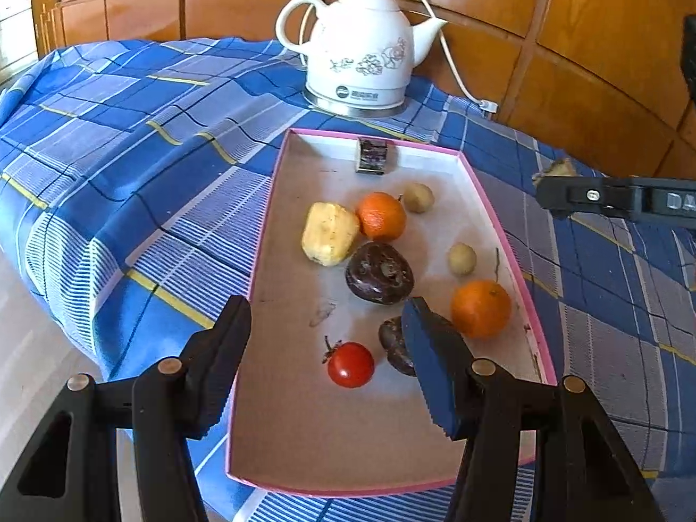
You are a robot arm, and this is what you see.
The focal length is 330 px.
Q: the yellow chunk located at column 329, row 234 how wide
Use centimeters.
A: I'd say 3.7 cm.
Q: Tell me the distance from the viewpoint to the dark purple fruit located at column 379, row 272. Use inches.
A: The camera is 8.1 in from the dark purple fruit located at column 379, row 272.
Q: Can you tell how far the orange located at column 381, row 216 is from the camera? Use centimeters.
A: Roughly 23.4 cm.
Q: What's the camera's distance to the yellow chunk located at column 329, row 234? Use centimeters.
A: Roughly 22.5 cm.
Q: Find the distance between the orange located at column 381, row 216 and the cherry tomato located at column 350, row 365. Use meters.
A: Roughly 0.112 m in a straight line.
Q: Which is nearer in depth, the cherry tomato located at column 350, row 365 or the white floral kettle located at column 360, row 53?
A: The nearer one is the cherry tomato.
